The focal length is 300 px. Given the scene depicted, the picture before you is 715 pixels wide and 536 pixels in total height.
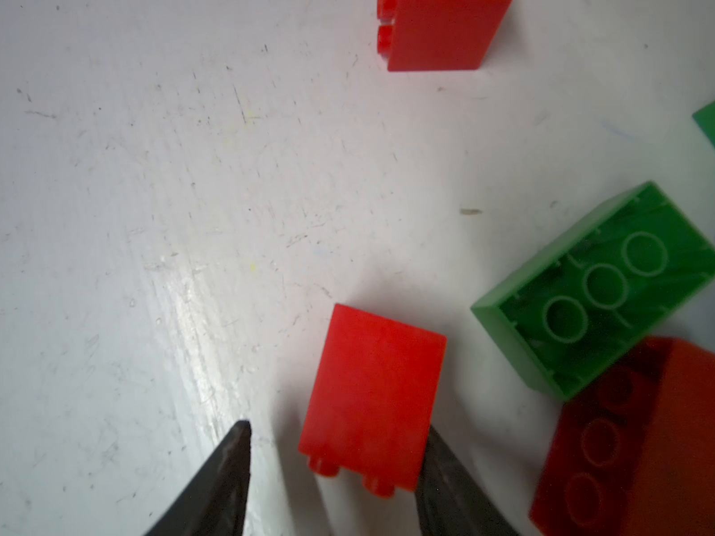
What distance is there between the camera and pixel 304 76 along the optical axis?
0.423 feet

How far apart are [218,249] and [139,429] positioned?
0.069m

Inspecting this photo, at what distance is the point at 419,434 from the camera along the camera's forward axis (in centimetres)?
8.1

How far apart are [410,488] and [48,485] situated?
132 mm

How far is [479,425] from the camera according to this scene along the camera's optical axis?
0.111 m

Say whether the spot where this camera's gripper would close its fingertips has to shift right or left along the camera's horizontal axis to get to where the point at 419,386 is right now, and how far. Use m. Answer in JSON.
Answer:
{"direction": "right", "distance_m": 0.024}

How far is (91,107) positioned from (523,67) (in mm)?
190

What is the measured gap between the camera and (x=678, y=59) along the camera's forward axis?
13.4cm

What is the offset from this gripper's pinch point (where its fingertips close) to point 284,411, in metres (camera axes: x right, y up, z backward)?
(-0.019, 0.000, -0.014)

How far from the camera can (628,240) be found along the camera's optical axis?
0.341ft

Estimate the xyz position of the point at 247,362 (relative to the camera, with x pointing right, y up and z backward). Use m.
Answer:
(-0.042, -0.033, -0.111)

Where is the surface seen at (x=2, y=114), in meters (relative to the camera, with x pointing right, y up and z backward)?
(-0.163, 0.066, -0.123)

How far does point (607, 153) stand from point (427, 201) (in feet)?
0.241

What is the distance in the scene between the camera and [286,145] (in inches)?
4.88

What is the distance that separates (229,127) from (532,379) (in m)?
0.145

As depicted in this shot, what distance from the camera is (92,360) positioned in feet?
0.358

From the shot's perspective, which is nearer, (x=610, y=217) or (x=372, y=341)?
(x=372, y=341)

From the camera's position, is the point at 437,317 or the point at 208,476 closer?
the point at 208,476

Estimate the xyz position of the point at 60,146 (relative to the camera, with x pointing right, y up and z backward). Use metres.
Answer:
(-0.132, 0.050, -0.122)

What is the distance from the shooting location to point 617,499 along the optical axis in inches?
3.45

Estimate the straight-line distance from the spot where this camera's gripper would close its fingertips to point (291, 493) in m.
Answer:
0.031

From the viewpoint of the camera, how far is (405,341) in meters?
0.085

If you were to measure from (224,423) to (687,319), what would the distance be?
173 mm

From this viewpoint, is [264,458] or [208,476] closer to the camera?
[208,476]

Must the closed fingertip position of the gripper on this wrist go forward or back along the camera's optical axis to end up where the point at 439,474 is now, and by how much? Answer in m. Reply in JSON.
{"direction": "back", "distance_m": 0.020}
